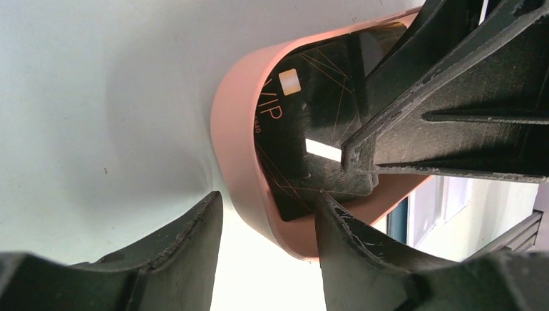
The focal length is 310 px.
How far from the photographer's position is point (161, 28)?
0.126m

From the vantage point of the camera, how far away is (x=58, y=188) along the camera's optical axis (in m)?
0.114

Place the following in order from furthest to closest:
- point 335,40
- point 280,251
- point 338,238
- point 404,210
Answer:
point 404,210, point 280,251, point 335,40, point 338,238

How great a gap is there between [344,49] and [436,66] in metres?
0.049

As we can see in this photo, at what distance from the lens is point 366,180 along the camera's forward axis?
0.175m

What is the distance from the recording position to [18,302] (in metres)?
0.032

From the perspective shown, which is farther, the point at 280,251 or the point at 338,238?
the point at 280,251

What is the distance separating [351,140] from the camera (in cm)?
12.6

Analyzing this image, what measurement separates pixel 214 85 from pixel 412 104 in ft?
0.284

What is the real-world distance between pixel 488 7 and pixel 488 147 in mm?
68

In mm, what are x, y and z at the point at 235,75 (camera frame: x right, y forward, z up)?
(-18, 139, 36)

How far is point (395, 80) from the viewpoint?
15.5 centimetres

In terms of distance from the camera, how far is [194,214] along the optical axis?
110 mm

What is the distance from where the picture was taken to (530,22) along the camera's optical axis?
10.1 centimetres

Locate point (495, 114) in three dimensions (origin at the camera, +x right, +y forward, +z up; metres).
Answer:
(0.084, 0.117, 0.015)

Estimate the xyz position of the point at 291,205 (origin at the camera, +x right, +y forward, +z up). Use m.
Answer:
(0.010, 0.168, -0.028)

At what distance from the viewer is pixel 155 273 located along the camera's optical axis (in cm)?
6.1

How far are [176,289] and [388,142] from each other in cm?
9.5

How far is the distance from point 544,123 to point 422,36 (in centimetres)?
6.4

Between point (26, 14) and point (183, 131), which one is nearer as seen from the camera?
point (26, 14)

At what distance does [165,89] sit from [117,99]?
2.0 cm

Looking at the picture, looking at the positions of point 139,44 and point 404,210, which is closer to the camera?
point 139,44

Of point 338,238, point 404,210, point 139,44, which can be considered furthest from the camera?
point 404,210
